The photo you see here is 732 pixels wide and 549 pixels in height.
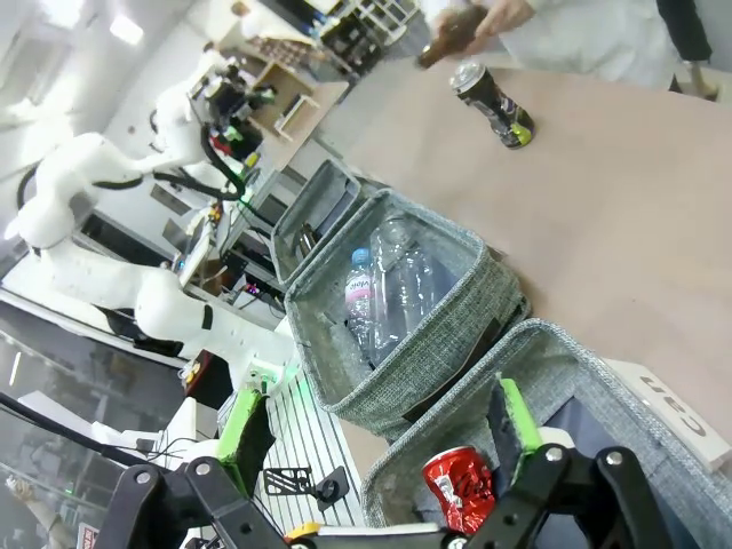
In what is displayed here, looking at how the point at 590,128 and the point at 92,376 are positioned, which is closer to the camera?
the point at 590,128

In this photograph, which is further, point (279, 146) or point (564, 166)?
point (279, 146)

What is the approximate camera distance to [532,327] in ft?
0.951

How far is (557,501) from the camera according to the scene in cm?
9.1

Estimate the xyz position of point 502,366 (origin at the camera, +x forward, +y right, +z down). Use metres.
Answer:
(0.313, 0.107, 0.065)

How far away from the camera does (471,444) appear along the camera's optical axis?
0.354 meters

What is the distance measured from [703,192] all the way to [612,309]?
15.0 centimetres

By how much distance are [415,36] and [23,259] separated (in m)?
4.742

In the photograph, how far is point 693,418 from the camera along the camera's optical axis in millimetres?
216

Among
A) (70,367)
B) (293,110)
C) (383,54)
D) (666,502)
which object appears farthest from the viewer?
(383,54)

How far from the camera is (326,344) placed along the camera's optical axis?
554 mm

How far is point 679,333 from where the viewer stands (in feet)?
0.874

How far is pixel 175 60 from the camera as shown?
356.2 cm

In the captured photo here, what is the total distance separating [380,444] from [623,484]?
0.415m

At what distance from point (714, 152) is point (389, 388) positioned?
0.400 meters

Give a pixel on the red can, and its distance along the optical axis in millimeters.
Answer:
(458,486), 295 millimeters

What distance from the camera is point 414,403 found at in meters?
0.376

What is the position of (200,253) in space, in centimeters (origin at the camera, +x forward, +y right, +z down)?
(236.3, -100.2, -18.5)
